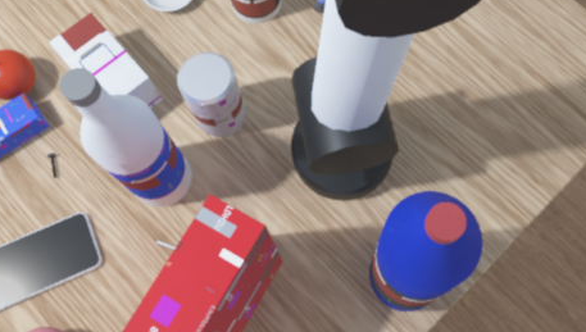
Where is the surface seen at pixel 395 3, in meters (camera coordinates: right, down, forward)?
(0.063, -0.100, 0.407)

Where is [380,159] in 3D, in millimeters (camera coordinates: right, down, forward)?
(96, -7, 732)

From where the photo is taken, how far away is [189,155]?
87.2 cm

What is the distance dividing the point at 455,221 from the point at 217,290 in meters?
0.219

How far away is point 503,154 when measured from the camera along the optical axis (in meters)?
0.849

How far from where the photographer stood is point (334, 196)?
0.825 meters

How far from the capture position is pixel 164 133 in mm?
728

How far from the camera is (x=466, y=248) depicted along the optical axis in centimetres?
55.4

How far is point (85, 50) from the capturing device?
84.1cm

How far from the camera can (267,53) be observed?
908mm

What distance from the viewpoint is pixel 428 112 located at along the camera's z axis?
871 millimetres

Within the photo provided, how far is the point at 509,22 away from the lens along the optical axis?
0.901 metres

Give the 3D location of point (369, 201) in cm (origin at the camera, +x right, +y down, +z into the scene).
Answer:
(9.7, 4.5, 84.1)
